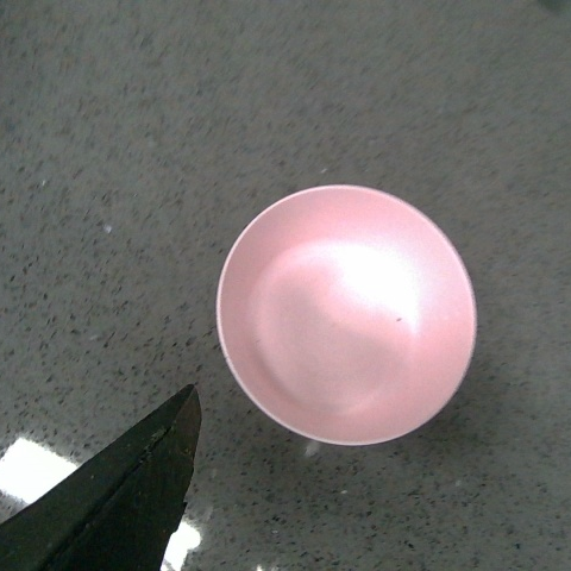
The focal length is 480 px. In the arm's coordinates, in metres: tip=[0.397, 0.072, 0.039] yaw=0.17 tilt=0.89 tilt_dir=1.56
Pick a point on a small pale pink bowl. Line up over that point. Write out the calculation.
Small pale pink bowl: at (349, 312)
Spot straight below the gripper: (307, 428)
Error right in the image ~ 0.026 m
Error up in the image ~ 0.065 m
Image right, in the arm's axes = (cos(yaw), sin(yaw)) = (cos(0.17), sin(0.17)) = (0.986, 0.169)
Image up, in the arm's axes = (-sin(yaw), cos(yaw)) = (-0.169, 0.986)
Move = error right * image right + error up * image up = 0.026 * (0.986, 0.169) + 0.065 * (-0.169, 0.986) = (0.015, 0.068) m
Target = tip + move = (0.397, 0.072) + (0.015, 0.068) = (0.412, 0.140) m
Length of the move = sqrt(0.015**2 + 0.068**2) = 0.070 m
Lined up before the move (within 0.02 m)? 0.070 >= 0.02, so no
